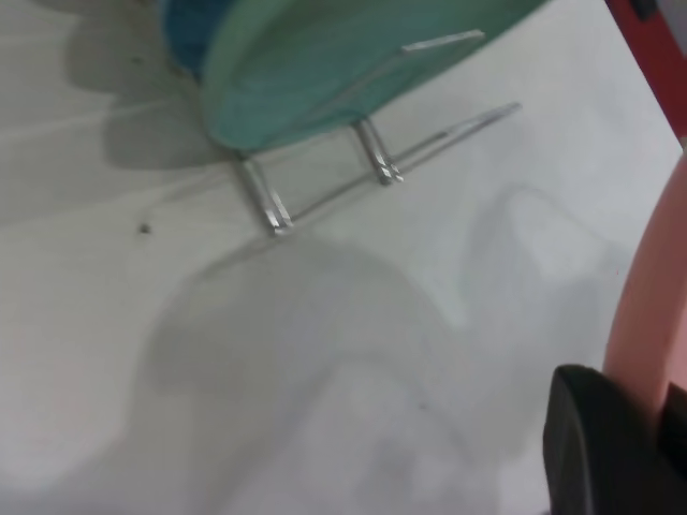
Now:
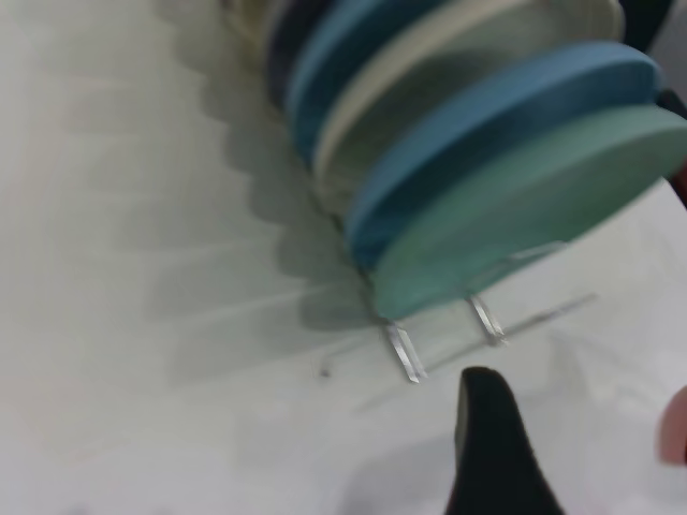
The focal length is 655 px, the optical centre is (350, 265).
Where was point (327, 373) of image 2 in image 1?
[147, 229]
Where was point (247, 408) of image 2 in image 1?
[22, 283]
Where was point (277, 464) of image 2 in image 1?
[76, 357]
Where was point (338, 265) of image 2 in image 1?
[166, 75]
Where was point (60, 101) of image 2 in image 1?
out of view
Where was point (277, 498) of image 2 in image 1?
[77, 403]
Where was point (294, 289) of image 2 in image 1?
[99, 108]
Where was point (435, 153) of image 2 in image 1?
out of view
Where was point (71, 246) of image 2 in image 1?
out of view
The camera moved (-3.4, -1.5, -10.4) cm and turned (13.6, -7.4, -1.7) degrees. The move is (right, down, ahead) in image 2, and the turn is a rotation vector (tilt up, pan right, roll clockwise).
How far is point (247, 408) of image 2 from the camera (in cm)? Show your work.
Same point in image 1: (22, 283)
Lens distortion: small
Corrected for the turn = (22, 283) rotated by (-13.6, 7.4, 1.7) degrees = (111, 429)
Parallax in x = 111 - 247 = -136 px
Pixels from centre = 111 - 350 = -239 px
Depth = (focal length * move right - pixels from centre * move ahead) / parallax = (655 * (-3.4) - (-239) * (-10.4)) / (-136) = (-2227 - 2485.6) / (-136) = -4712.6 / (-136) = 34.7 cm
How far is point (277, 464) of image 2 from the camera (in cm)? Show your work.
Same point in image 1: (76, 357)
Lens distortion: small
Corrected for the turn = (76, 357) rotated by (-13.6, 7.4, 1.7) degrees = (153, 509)
Parallax in x = 153 - 277 = -124 px
Pixels from centre = 153 - 350 = -197 px
Depth = (focal length * move right - pixels from centre * move ahead) / parallax = (655 * (-3.4) - (-197) * (-10.4)) / (-124) = (-2227 - 2048.8) / (-124) = -4275.8 / (-124) = 34.5 cm
